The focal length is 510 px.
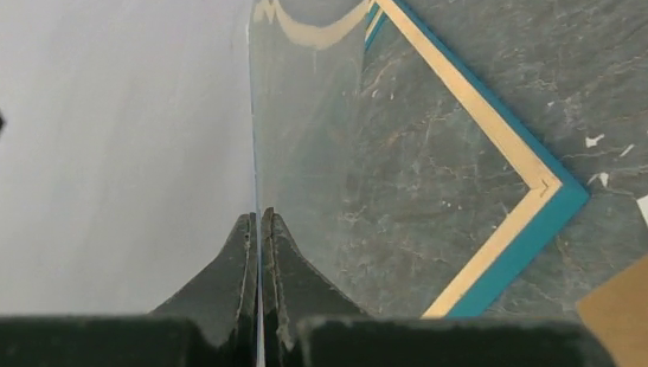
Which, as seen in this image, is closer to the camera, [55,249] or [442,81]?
[442,81]

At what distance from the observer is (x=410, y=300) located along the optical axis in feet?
1.30

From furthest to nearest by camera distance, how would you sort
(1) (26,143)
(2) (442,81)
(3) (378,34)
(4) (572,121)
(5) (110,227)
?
(5) (110,227) → (1) (26,143) → (3) (378,34) → (2) (442,81) → (4) (572,121)

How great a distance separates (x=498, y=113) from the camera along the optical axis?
13.68 inches

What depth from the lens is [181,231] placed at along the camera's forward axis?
0.80 m

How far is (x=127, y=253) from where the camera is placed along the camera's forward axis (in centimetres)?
78.3

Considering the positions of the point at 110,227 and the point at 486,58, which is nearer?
the point at 486,58

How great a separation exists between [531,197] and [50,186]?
2.242ft

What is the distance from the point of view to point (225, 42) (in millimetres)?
775

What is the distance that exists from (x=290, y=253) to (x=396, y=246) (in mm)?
341

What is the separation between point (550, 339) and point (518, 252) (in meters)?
0.28

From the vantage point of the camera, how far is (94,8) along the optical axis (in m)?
0.71

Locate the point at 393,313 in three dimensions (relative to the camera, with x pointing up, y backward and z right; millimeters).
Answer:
(-100, -410, 53)

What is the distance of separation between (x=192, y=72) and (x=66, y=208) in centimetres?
28.4

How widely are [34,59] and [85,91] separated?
0.08m

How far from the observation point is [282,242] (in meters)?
0.12

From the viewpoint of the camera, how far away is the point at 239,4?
0.77 meters

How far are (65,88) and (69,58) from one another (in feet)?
0.14

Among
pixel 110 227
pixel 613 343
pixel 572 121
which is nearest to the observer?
pixel 613 343

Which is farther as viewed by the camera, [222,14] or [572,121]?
[222,14]

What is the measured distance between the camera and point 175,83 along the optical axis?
76.3 cm

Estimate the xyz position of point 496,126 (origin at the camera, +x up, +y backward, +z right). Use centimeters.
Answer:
(3.7, -34.3, 11.0)

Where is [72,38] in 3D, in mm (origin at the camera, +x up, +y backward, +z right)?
(213, -708, -368)
